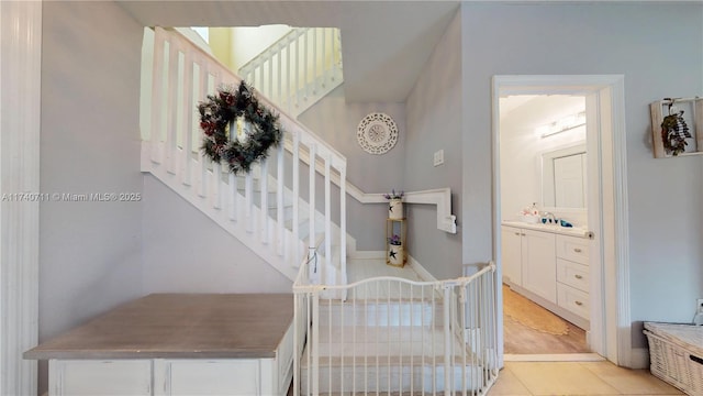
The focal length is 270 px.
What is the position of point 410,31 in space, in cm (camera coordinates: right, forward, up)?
(46, 210, 131)

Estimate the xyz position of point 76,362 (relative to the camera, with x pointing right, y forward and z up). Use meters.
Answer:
(-1.29, 1.25, -0.77)

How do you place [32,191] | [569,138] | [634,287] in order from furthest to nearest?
[569,138]
[634,287]
[32,191]

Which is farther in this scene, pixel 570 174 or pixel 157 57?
pixel 570 174

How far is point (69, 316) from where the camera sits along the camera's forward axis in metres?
1.58

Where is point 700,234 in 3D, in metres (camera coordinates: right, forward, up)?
(2.37, 1.81, -0.25)

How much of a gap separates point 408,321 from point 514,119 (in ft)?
11.1

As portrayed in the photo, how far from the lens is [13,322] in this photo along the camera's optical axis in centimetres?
132

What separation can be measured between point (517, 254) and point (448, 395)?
2.42 metres

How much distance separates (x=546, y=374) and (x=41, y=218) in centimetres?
311

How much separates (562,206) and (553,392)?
2.48 metres

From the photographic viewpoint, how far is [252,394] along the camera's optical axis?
4.15 feet

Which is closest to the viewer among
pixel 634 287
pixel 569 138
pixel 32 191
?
pixel 32 191

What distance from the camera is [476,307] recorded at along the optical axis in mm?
1761

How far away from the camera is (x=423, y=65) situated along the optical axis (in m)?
2.62

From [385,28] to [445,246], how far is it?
1.76 metres

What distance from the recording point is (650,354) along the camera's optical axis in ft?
5.74

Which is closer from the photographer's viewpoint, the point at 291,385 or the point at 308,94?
the point at 291,385

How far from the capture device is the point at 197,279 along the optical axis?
2.10 metres

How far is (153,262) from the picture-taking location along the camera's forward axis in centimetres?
211

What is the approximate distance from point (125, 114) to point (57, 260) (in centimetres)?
109

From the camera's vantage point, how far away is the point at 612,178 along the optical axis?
72.0 inches

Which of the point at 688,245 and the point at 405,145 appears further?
the point at 405,145
